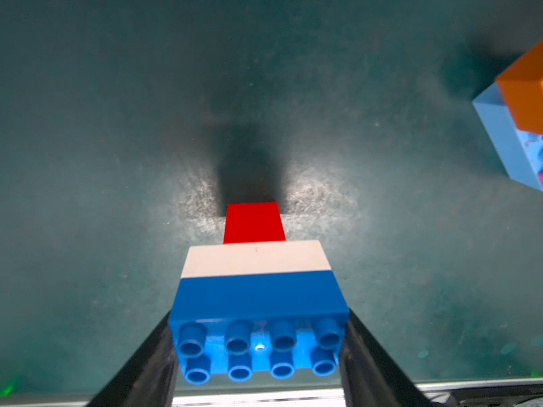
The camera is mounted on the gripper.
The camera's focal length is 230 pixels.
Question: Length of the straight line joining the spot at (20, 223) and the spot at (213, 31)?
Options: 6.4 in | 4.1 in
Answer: 6.4 in

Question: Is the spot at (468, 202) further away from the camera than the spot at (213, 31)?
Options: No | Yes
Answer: Yes

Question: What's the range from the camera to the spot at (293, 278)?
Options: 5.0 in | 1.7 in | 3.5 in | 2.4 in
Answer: 3.5 in

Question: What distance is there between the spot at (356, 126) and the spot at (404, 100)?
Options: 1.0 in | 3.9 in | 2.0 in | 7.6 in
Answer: 1.0 in

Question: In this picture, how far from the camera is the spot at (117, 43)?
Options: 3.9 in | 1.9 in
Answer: 3.9 in

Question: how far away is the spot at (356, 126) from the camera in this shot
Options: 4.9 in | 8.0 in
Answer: 4.9 in

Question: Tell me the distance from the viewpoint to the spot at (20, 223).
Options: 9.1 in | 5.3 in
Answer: 5.3 in

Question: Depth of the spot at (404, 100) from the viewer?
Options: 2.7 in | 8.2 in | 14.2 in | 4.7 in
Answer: 4.7 in

